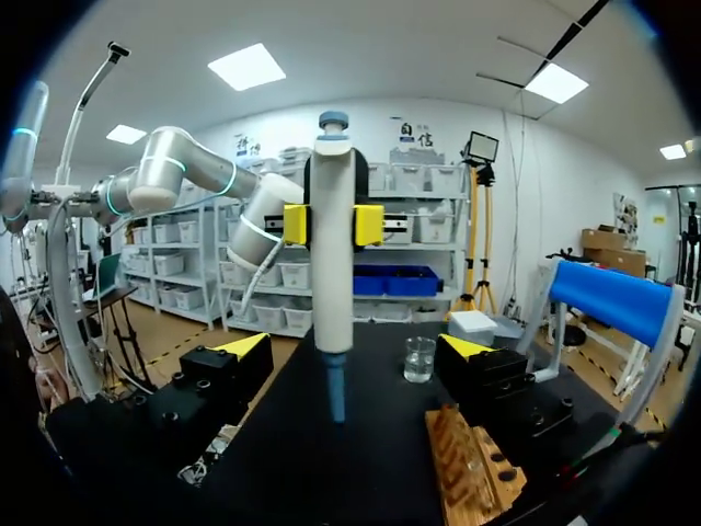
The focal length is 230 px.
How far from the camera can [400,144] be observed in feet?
7.33

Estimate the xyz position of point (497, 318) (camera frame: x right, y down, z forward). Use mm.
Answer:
(475, 209, 645)

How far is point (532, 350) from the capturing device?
0.45 meters

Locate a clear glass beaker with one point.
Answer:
[420, 359]

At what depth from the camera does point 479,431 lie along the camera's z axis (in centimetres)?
18.0

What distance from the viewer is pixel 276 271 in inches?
80.08

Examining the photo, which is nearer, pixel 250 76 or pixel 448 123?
pixel 250 76

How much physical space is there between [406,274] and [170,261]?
2.87m

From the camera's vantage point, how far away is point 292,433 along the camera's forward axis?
10.84 inches

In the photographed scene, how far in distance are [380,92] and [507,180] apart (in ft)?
5.73

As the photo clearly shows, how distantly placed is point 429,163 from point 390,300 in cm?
147.3

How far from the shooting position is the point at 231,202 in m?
2.00

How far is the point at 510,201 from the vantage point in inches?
84.13

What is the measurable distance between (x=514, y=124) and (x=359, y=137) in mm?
1971

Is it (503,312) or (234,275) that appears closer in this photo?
(234,275)

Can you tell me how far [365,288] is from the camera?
1.84 m

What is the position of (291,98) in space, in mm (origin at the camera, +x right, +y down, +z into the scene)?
(-737, -1835, 2168)

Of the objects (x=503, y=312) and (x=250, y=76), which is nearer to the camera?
(x=250, y=76)
